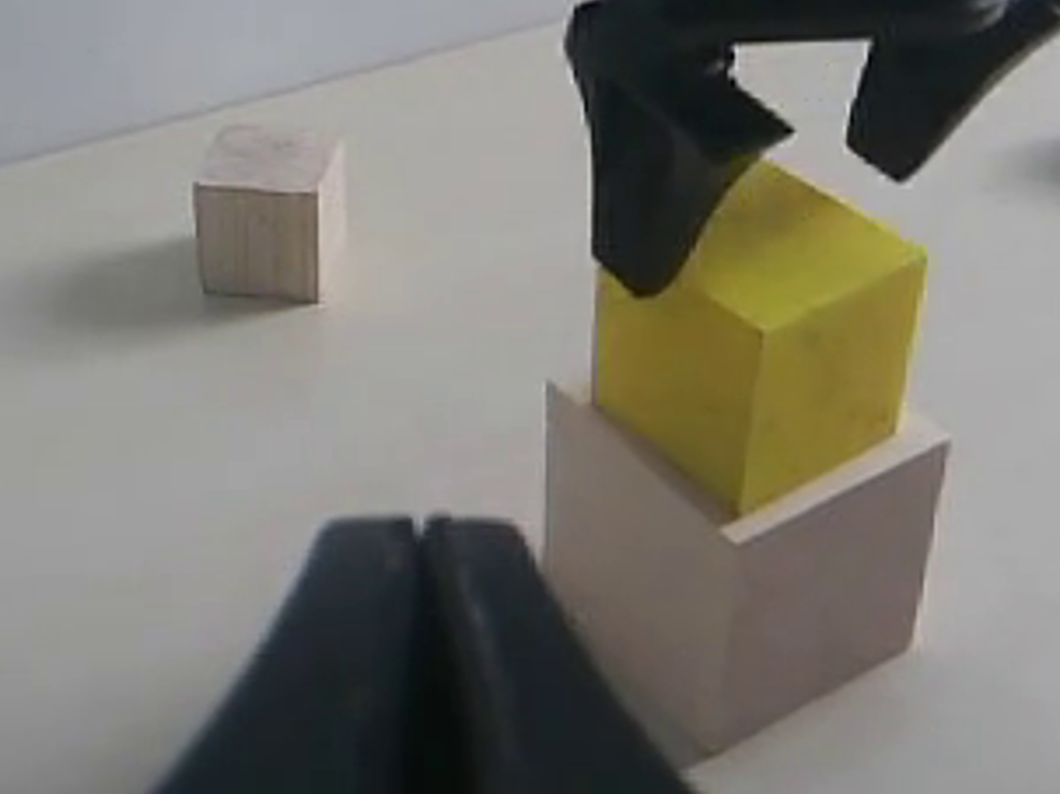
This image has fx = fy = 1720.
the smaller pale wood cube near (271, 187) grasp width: 0.058 meters
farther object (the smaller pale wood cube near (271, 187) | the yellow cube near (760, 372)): The smaller pale wood cube
